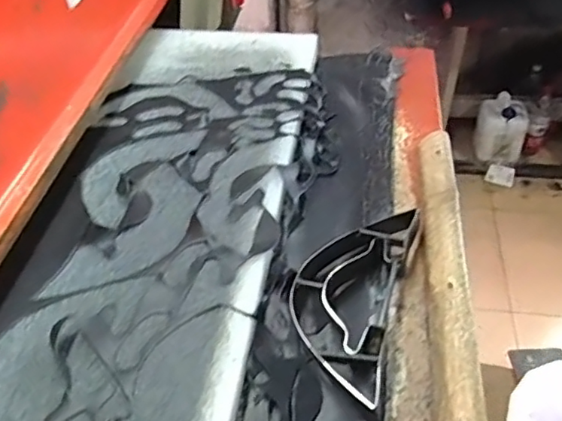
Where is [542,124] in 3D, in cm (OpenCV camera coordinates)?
(108.6, -35.7, 236.3)

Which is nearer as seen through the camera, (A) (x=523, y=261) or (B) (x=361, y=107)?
(B) (x=361, y=107)

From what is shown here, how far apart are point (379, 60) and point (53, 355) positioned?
75.5 centimetres

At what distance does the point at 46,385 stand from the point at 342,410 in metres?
0.29

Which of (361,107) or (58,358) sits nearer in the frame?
(58,358)

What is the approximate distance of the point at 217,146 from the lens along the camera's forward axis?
83.5cm

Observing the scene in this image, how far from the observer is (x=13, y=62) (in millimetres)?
680

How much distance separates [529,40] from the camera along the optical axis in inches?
86.08

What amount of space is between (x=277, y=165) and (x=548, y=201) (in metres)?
1.79

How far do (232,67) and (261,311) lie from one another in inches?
20.42

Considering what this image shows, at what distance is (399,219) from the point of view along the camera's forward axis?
2.356ft

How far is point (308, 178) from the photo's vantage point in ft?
2.63

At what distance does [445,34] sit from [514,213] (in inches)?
30.49

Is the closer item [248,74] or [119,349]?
[119,349]

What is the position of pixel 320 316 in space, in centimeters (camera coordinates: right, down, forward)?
(4.5, 12.2, 65.3)

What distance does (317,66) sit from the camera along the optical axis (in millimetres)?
1056

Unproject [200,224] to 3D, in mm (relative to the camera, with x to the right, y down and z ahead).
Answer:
(-100, 17, 712)

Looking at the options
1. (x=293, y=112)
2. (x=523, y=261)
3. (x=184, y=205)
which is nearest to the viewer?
(x=184, y=205)

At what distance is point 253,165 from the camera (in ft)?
2.59

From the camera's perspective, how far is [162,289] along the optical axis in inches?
25.33

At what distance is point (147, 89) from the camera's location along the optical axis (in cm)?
94.9

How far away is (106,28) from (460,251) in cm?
62.6

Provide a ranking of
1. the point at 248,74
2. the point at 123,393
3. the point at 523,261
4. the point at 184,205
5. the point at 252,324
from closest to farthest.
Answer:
the point at 123,393
the point at 252,324
the point at 184,205
the point at 248,74
the point at 523,261
